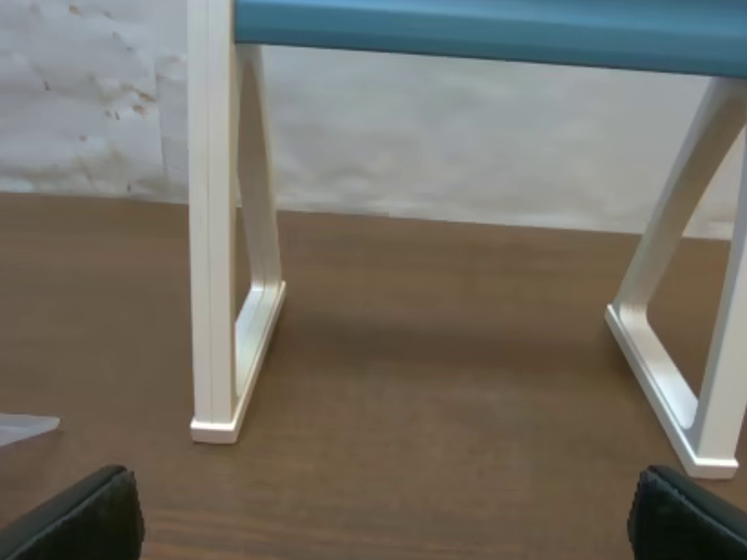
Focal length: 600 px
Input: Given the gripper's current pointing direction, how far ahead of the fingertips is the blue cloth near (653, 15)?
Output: 236 mm
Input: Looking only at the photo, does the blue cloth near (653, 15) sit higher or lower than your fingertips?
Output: higher
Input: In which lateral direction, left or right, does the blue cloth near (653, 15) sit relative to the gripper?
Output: right
